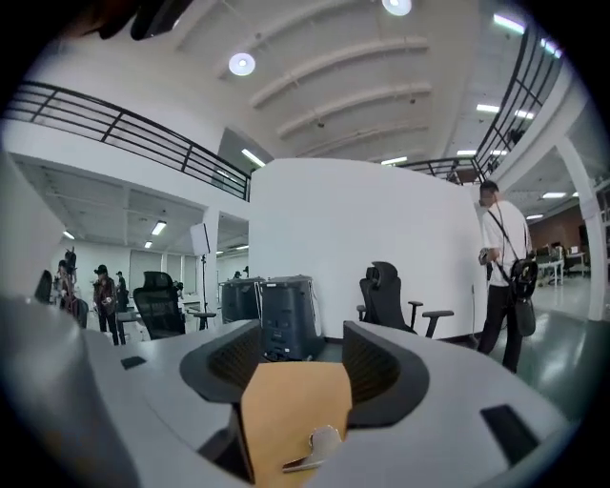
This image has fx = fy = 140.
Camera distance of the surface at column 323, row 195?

around 2327 millimeters

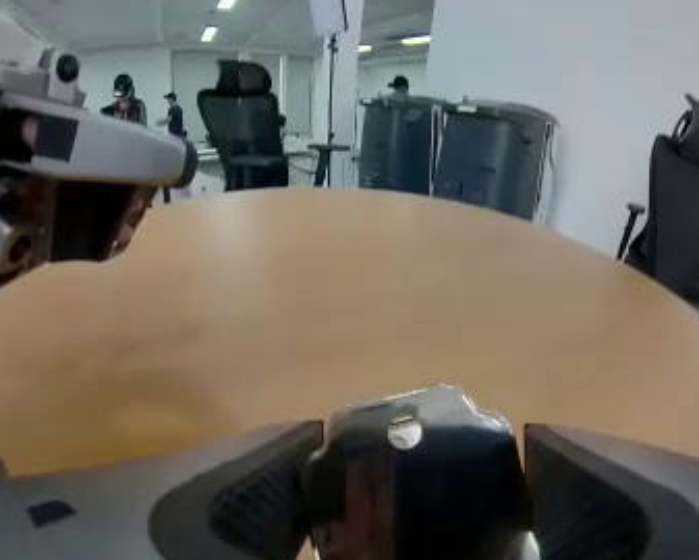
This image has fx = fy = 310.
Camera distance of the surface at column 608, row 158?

around 1416 millimeters

